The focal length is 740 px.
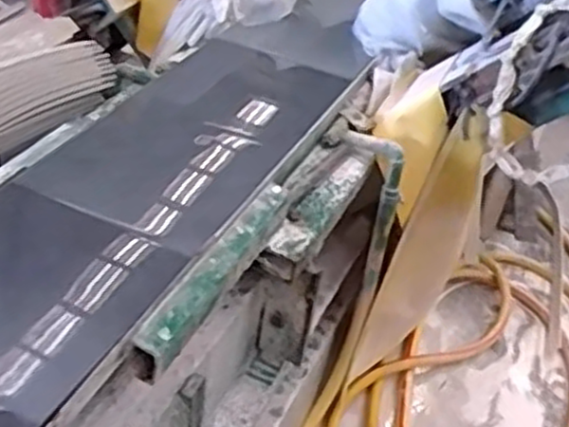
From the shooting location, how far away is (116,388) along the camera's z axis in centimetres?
95.0

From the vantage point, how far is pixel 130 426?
0.925m

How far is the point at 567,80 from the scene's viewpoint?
137.7 cm

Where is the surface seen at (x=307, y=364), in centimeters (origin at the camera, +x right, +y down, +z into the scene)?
(4.6, 30.4, 149.6)

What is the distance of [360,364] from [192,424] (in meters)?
0.745

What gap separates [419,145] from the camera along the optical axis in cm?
133.8

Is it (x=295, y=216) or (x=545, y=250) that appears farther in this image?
(x=545, y=250)

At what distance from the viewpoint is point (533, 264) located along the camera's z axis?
7.418 feet

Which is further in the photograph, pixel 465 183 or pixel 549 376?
pixel 549 376

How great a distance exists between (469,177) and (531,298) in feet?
2.802

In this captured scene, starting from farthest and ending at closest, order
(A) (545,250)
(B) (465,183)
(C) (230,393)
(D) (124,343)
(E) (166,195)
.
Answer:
(A) (545,250) → (B) (465,183) → (C) (230,393) → (E) (166,195) → (D) (124,343)

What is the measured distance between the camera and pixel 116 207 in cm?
109.0

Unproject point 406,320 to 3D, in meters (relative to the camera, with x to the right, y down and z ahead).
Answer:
(0.279, 0.245, 1.726)

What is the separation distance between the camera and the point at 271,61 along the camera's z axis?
1406 mm

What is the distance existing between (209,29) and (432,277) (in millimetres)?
710

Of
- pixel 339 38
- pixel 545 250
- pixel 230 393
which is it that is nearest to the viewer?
pixel 230 393

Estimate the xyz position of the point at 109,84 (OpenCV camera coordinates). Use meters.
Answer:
(-0.323, -0.237, 1.356)

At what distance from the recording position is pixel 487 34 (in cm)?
137.6

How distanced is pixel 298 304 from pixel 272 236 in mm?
135

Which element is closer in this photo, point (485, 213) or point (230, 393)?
point (230, 393)

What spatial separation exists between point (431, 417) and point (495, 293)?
0.504m

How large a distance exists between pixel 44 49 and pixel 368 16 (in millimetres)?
656

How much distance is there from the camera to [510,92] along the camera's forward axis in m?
1.255
